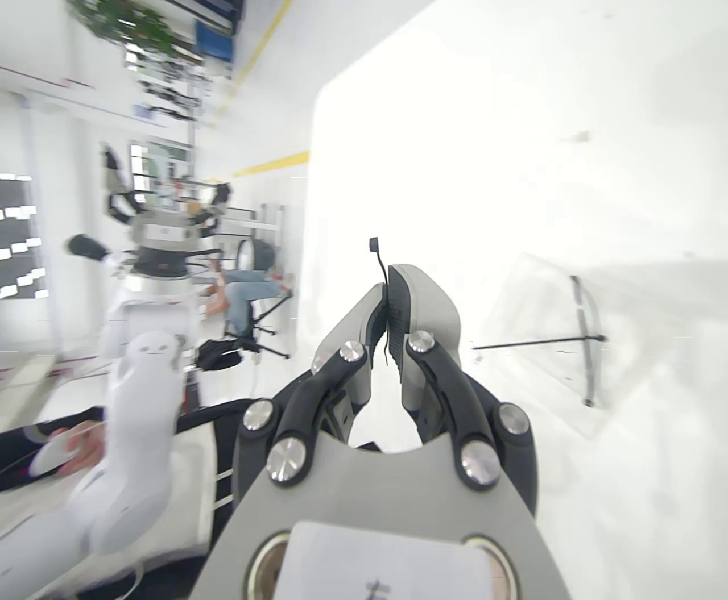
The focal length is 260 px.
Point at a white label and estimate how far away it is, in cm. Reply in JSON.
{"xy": [327, 563], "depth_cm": 4.2}
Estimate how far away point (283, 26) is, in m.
2.567
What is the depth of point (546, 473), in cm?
20.7
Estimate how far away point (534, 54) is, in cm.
21.2
